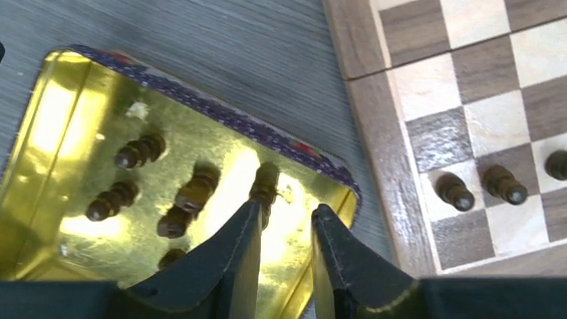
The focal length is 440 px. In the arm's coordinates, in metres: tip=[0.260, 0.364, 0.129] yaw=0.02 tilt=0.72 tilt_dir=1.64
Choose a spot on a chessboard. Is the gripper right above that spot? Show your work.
Chessboard: pixel (526, 23)
Spot straight below the gripper: (293, 160)
Error right in the picture ≈ 0.117 m
Error up in the picture ≈ 0.074 m
Picture right, in the arm's axes = (cos(yaw), sin(yaw)) = (cos(0.02), sin(0.02)) = (1.000, 0.020)
Picture up, in the arm's axes = (-sin(yaw), cos(yaw)) = (-0.020, 1.000)
Move = error right × picture right + error up × picture up = 0.117 × (1.000, 0.020) + 0.074 × (-0.020, 1.000) = (0.116, 0.076) m
New position = tip + move = (0.260, 0.364) + (0.116, 0.076) = (0.376, 0.440) m
Length of the move = √(0.116² + 0.076²) = 0.139 m
Lined up (within 0.02 m)? 0.139 ≥ 0.02, so no
